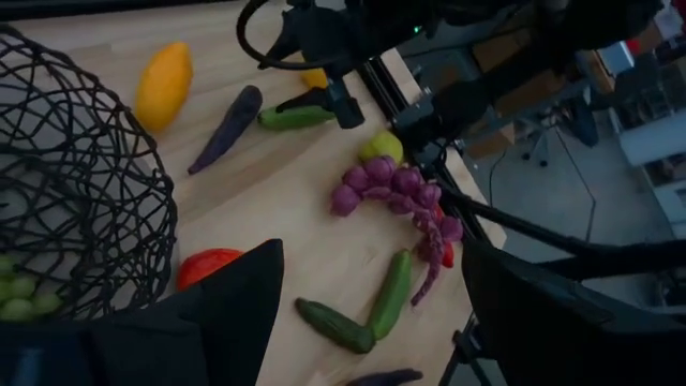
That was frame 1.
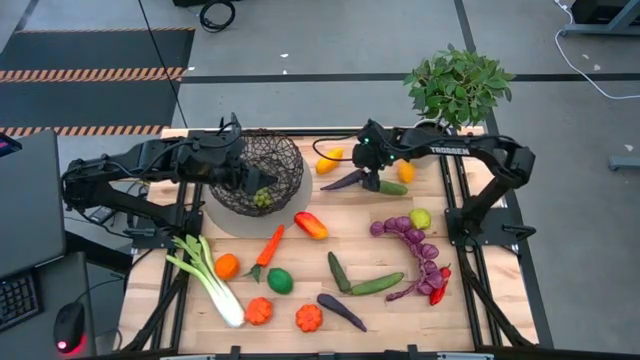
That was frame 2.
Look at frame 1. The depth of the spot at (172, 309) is 6.2 centimeters.
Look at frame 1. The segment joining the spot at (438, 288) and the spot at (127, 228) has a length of 54.2 centimeters.
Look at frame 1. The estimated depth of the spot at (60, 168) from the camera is 34.7 centimeters.
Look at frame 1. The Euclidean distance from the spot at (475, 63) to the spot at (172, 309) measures 248.4 centimeters.
